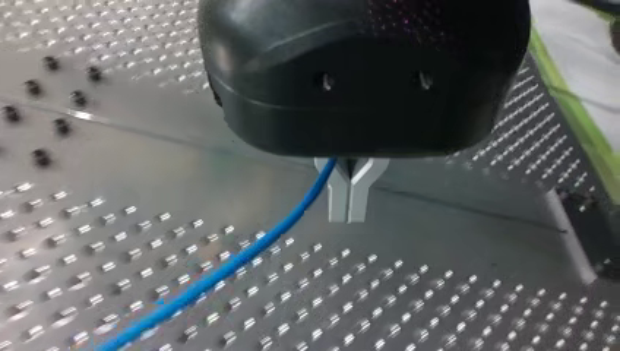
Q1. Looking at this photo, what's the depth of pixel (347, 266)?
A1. 11.6 inches

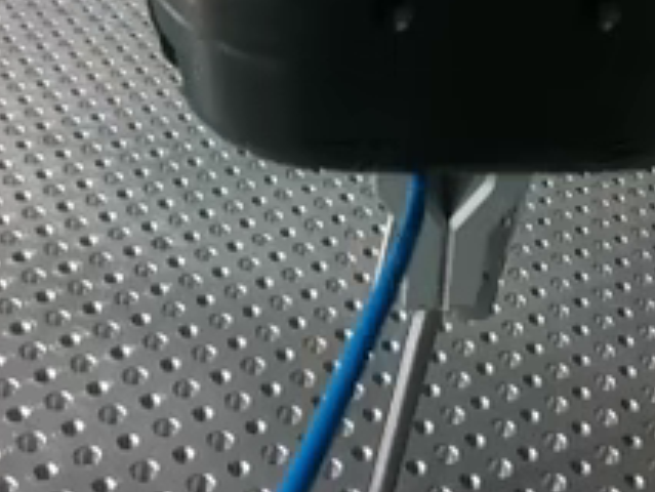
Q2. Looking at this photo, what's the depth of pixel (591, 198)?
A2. 19.6 inches

